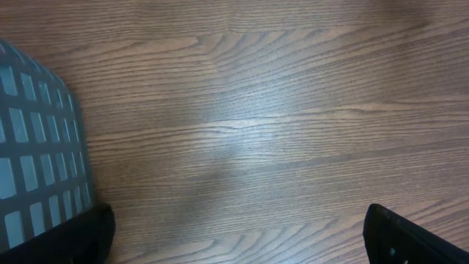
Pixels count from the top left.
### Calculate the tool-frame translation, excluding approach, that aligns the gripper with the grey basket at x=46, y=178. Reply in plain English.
Move the gripper 158 millimetres left and 50 millimetres down.

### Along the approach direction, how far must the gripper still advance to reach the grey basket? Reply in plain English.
The grey basket is 90 millimetres ahead.

